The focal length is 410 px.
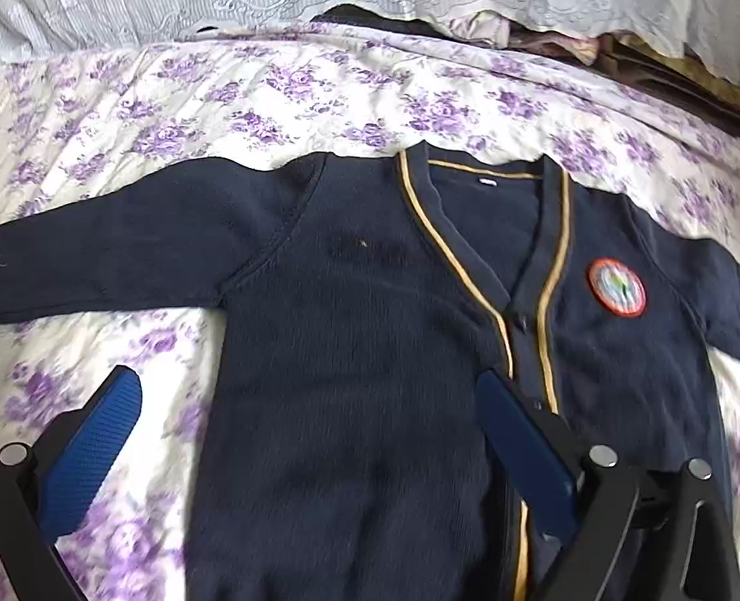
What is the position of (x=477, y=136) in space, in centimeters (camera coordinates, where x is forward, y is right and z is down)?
(36.7, 10.9, -15.7)

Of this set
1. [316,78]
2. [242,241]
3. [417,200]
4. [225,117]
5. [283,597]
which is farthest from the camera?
[316,78]

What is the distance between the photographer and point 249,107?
0.34 meters

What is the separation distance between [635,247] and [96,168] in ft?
1.57

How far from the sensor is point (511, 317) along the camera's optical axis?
24.0 cm

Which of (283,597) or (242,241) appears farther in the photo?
(242,241)

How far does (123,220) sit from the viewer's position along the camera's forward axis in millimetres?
243

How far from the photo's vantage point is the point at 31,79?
1.410ft

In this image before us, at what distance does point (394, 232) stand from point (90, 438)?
0.23 meters

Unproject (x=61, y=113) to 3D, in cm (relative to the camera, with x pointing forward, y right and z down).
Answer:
(35.0, -37.2, -22.5)

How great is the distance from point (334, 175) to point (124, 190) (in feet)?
0.54

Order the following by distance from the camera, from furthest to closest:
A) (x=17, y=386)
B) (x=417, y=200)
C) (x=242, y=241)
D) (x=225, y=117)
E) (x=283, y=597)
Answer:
1. (x=225, y=117)
2. (x=417, y=200)
3. (x=242, y=241)
4. (x=17, y=386)
5. (x=283, y=597)

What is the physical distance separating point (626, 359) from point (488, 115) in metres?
0.28

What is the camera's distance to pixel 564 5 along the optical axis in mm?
418

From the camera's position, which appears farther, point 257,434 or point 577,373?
point 577,373

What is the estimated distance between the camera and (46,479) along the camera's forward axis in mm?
55

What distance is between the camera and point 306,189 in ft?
0.93

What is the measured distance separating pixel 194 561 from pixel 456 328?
183mm

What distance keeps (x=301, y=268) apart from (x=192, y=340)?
80 mm

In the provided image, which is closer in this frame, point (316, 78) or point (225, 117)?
point (225, 117)

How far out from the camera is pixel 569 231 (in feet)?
0.97

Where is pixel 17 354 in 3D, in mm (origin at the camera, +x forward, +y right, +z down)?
(174, -208, 40)

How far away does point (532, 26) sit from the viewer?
0.46m
